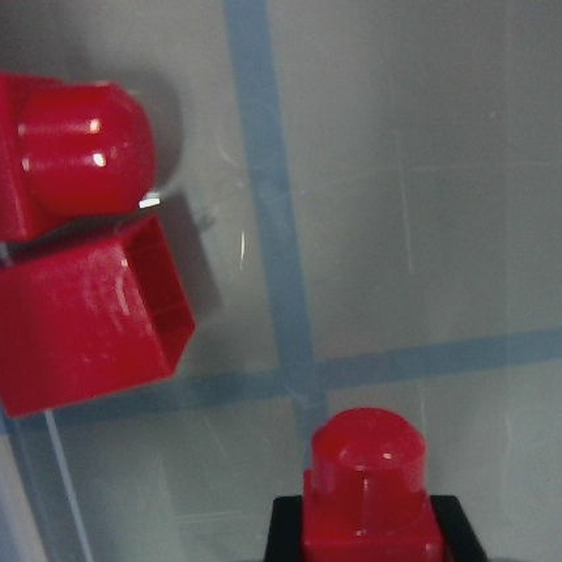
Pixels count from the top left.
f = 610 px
1. Measure the sideways offset of the red block at 86,319 from the jaws. Report lengths in m.
left: 0.059m
2. From the hand camera, give the red block at 86,319's vertical offset from the gripper centerline. Report lengths in m.
up: 0.061m
3. How far away from the viewer does the red block at 86,319 sit? Report lengths in m.
0.123m
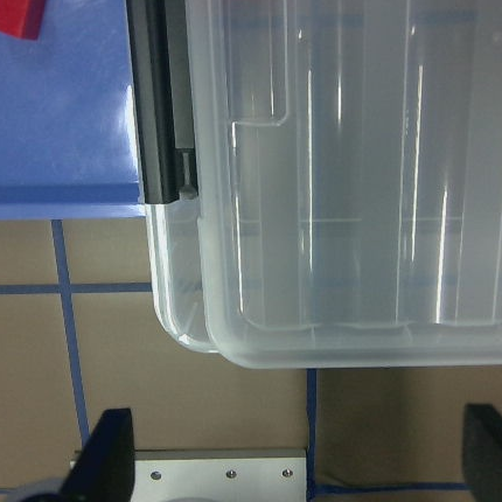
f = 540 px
4. Measure the sideways offset of the lid at 5,127 from the jaws. Report lengths in m.
left: 0.235m
5. From the hand camera, give the red block at 14,2's vertical offset from the gripper centerline. Report lengths in m.
up: 0.200m
6. How far away from the viewer does the red block at 14,2 sit? Report lengths in m.
0.424m
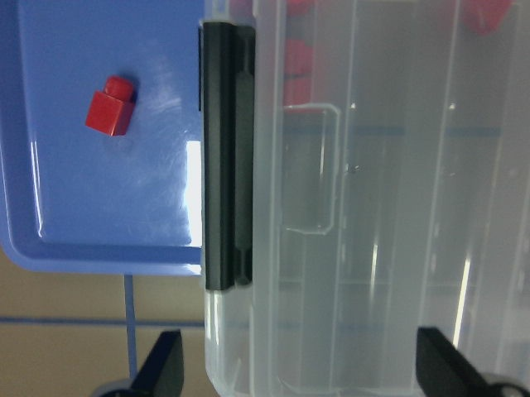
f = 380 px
7. Measure the sideways offset of the red block at 111,109 from the jaws. Report lengths in m.
left: 0.170m
8. From the hand camera, give the red block at 111,109's vertical offset from the gripper centerline. Report lengths in m.
up: 0.122m
9. How far away from the viewer does the red block at 111,109 sit? Report lengths in m.
0.384m
